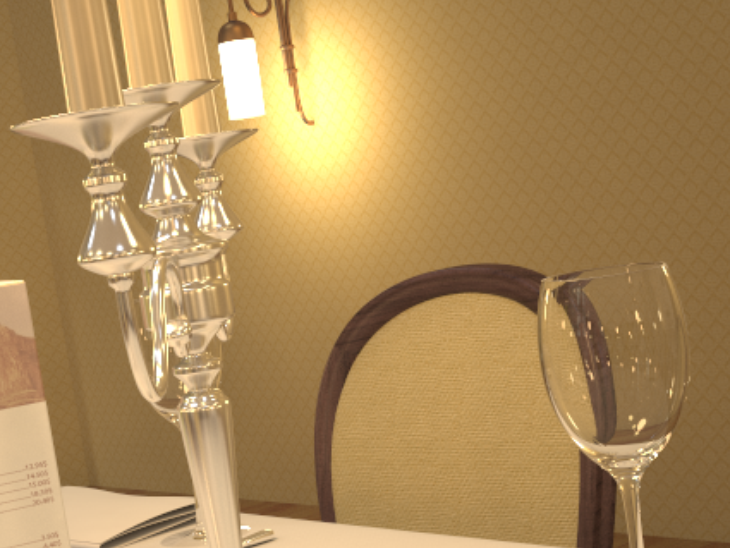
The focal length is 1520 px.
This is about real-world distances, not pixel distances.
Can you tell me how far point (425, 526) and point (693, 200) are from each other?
2444 millimetres

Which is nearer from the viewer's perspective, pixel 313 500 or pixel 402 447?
pixel 402 447

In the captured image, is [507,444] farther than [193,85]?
Yes

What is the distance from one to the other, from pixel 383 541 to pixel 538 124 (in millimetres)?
3104

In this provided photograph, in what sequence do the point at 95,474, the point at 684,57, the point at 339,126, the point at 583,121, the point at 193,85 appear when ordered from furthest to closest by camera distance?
the point at 95,474 > the point at 339,126 > the point at 583,121 > the point at 684,57 > the point at 193,85

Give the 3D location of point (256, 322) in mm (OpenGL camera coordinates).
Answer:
(-379, -168, -5320)

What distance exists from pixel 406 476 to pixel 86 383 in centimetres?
464

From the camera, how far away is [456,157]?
178 inches

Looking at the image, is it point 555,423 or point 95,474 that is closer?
point 555,423

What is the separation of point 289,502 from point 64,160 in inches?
67.9

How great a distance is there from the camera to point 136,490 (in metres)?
6.02

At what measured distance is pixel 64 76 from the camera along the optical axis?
24.4 inches

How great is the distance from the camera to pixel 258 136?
5.17 metres

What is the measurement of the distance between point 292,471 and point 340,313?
0.66m

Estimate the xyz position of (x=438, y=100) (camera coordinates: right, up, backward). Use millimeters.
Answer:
(211, 502, -4549)

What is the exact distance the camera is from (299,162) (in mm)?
5033

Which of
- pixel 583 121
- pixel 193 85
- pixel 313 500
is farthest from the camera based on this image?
pixel 313 500

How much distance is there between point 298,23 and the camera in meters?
4.94

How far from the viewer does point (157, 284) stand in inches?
27.9

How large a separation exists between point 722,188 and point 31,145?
324cm

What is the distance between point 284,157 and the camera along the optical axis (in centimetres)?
509

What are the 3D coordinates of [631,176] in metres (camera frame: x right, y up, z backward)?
(0.69, 0.25, -4.09)

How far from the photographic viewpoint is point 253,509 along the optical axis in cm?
531
